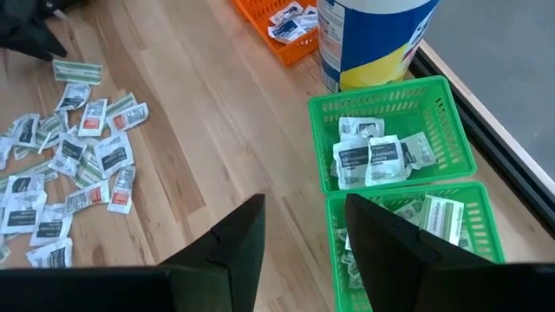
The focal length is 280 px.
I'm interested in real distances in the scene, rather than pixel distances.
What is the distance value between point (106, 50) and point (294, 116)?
1.103ft

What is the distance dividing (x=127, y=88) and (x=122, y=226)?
0.207 meters

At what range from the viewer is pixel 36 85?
451 millimetres

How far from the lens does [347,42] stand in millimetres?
256

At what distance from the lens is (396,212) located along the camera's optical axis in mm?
294

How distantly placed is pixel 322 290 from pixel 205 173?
0.202 m

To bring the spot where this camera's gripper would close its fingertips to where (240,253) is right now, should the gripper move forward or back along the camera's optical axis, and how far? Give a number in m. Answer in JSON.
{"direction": "back", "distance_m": 0.043}

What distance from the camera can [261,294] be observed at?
317 mm

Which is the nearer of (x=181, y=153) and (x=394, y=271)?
(x=394, y=271)

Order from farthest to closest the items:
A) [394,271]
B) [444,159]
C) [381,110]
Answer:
[381,110]
[444,159]
[394,271]

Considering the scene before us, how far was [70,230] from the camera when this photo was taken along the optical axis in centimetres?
37.0

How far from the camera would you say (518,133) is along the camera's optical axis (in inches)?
45.17

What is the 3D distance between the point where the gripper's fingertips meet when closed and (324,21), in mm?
207

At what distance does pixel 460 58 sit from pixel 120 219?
1.474 metres

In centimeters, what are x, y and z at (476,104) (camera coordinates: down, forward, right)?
(-6.2, 34.2, 23.9)

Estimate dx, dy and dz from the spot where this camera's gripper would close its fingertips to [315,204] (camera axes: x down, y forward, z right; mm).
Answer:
(42, 229, 29)

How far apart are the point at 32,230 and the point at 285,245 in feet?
1.128

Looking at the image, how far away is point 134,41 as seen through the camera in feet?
1.482

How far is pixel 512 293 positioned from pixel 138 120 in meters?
0.444

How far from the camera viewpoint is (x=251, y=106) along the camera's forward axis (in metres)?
0.389

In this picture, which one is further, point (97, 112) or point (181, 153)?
point (97, 112)

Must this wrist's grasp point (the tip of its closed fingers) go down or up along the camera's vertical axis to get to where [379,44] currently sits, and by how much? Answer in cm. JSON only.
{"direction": "up", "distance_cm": 11.6}

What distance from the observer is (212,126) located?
0.388m

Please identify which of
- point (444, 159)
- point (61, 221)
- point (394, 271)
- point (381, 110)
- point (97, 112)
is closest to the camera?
point (394, 271)

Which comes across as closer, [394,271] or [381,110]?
[394,271]

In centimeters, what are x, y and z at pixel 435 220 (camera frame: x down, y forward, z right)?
(6.3, 26.8, 14.7)

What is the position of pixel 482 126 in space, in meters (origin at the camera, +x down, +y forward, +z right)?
(-0.033, 0.320, 0.230)
